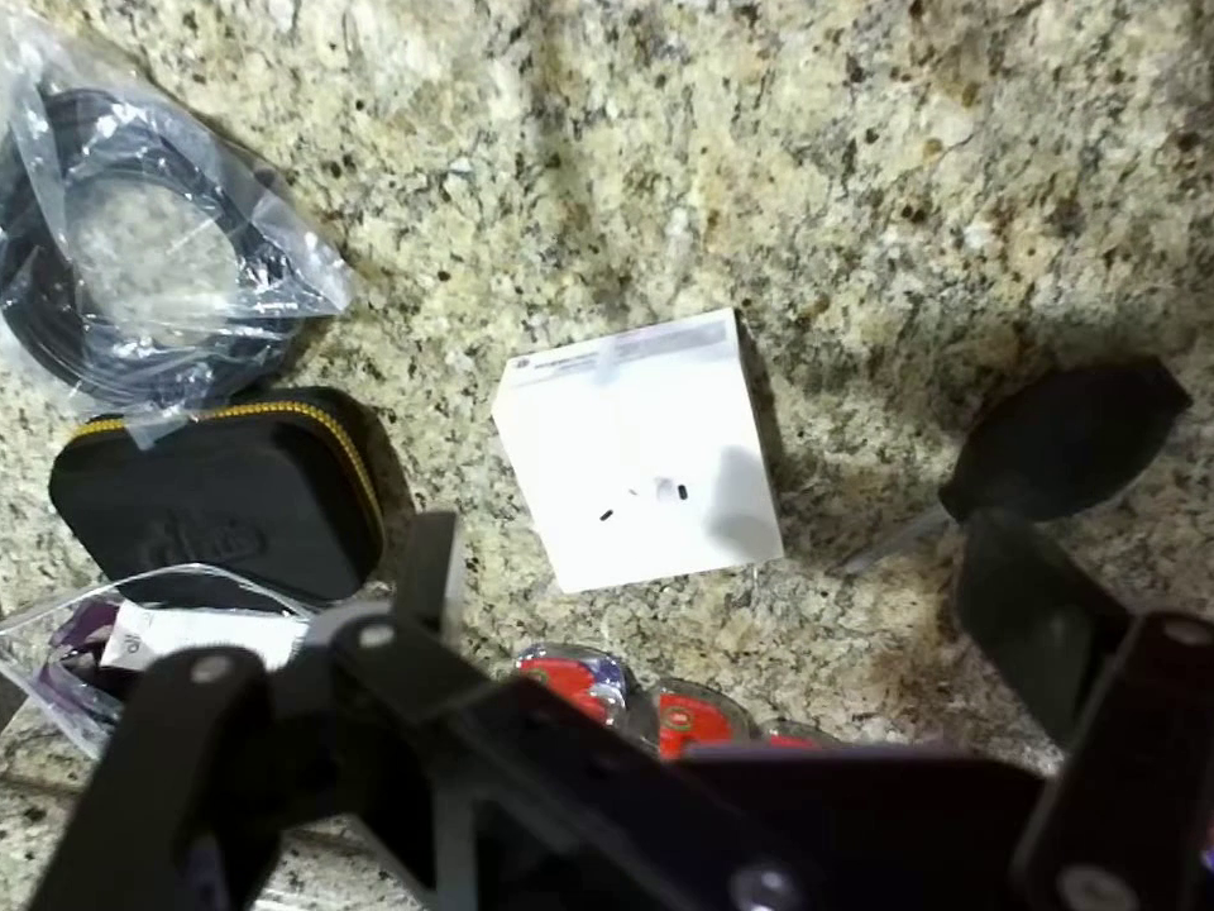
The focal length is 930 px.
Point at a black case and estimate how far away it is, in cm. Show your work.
Location: (243, 497)
Opposite edges: (75, 534), (374, 483)
Size in pixels = sqrt((374 - 75)^2 + (534 - 483)^2) = 303 px
True size: about 13.9 cm
Distance from the camera = focal length * true size / size in pixels = 930 * 13.9 / 303 = 42.7 cm
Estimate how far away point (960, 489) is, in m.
0.385
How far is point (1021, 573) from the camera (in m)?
0.141
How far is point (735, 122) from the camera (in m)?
0.344
